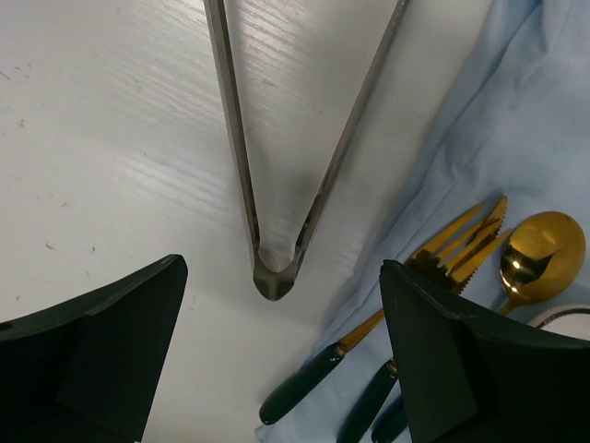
> If you cut the photo in half but wanted to keep the fork at (x=449, y=265), which half would you throw away, left or right?
left
> Which gripper side, left or right, should face away from the fork at (x=449, y=265) for a sideways push, as the camera sees it?
left
